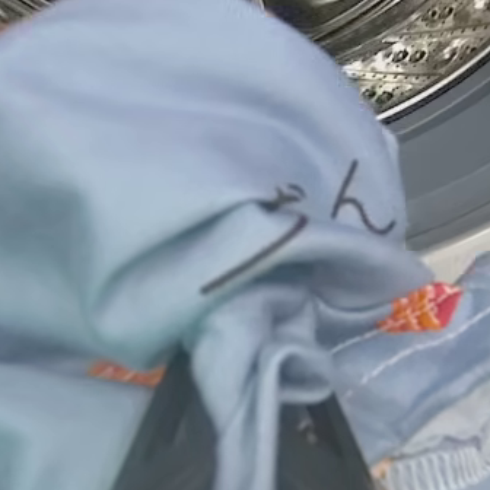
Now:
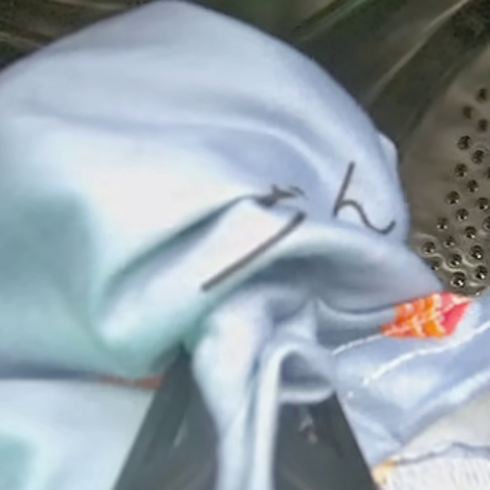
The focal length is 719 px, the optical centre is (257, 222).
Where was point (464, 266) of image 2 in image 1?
out of view
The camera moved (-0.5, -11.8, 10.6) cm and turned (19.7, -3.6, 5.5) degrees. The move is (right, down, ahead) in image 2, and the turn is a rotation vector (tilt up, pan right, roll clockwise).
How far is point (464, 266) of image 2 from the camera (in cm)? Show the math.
In image 1: out of view, so can't triangulate
Estimated depth ≈ 48.5 cm
